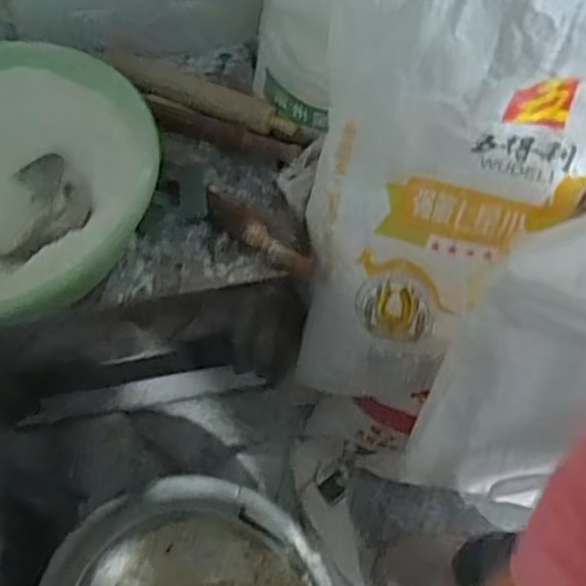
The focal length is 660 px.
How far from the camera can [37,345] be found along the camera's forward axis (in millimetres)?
1088

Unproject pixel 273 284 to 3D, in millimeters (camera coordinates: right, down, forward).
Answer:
(-28, -12, 887)

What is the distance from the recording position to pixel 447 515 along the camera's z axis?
1.163 metres

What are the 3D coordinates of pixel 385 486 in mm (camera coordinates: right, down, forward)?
(159, 338, 1173)

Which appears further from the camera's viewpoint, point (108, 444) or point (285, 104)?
point (108, 444)

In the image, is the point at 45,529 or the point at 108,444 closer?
the point at 45,529

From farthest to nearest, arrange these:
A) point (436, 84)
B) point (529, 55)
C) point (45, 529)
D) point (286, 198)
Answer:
point (45, 529) → point (286, 198) → point (436, 84) → point (529, 55)

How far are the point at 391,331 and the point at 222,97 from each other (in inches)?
16.38

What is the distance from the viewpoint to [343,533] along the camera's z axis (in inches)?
44.51

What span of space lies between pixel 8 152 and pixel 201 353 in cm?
49.6

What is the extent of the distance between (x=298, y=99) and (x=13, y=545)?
2.573ft

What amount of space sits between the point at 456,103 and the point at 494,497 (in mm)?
735

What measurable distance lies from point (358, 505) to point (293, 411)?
0.641 ft

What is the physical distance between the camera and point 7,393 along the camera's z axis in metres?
1.109

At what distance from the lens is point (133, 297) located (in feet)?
2.758

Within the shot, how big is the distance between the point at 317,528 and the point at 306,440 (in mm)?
150

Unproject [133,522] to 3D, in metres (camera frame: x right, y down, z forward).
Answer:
(-0.252, 0.363, 1.020)

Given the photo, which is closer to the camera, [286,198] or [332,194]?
[332,194]

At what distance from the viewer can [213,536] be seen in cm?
106.4

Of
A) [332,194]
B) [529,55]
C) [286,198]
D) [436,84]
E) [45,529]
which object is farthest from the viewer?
[45,529]

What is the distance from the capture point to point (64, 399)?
1.164 meters

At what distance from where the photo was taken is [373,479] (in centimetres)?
117.5

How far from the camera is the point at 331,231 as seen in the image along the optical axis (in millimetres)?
854
